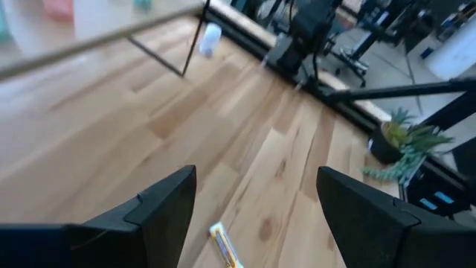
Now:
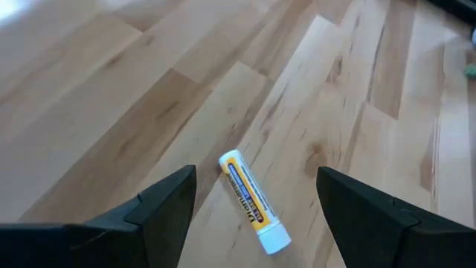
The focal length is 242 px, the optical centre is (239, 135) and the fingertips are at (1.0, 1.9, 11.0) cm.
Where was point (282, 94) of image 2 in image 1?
[248, 185]
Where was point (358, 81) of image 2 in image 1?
[295, 176]
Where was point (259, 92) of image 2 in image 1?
[233, 183]
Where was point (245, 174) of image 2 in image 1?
[225, 238]
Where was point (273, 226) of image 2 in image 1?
out of view
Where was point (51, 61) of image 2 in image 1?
[108, 160]
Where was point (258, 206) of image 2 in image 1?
[232, 258]
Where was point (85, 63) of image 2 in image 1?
[129, 162]
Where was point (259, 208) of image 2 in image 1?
[232, 259]
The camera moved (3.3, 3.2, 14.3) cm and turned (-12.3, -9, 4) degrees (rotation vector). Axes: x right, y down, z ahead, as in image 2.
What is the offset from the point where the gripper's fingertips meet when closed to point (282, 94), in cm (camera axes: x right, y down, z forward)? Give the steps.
Match in image 1: (248, 185)
Lens distortion: small
Without the rotation = (248, 185) rotated by (12.3, 9, -4) degrees = (288, 131)
Parallax in y = 131 − 94 = 37 px
Pixels from centre = 131 − 135 = -4 px
Depth = (focal length × move down − pixels from centre × move ahead) ÷ parallax = (242 × 3.2 − (-4) × 14.3) ÷ 37 = (774.4 − (-57.2)) ÷ 37 = 831.6 ÷ 37 = 22.5 cm
Right of the camera = (x − centre x) × depth ÷ focal length = (282 − 239) × 22.5 ÷ 242 = 4.0 cm
Down from the camera = (y − centre y) × depth ÷ focal length = (94 − 135) × 22.5 ÷ 242 = -3.8 cm
Offset = (right, down, depth) − fingertips = (4.0, -3.8, 22.5) − (1.0, 1.9, 11.0) = (3.0, -5.7, 11.5) cm
Between the fingers? no
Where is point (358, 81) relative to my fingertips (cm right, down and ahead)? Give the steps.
Match in image 1: (295, 176)
Lens distortion: small
Without the rotation = (295, 176) rotated by (12.3, 9, -4) degrees = (337, 119)
Parallax in y = 119 − 81 = 38 px
Pixels from centre = 119 − 135 = -16 px
Depth = (focal length × move down − pixels from centre × move ahead) ÷ parallax = (242 × 3.2 − (-16) × 14.3) ÷ 38 = (774.4 − (-228.8)) ÷ 38 = 1003.2 ÷ 38 = 26.4 cm
Right of the camera ≈ 13.1 cm
Down from the camera ≈ -6.0 cm
Offset = (right, down, depth) − fingertips = (13.1, -6.0, 26.4) − (1.0, 1.9, 11.0) = (12.1, -7.9, 15.4) cm
Between the fingers? no
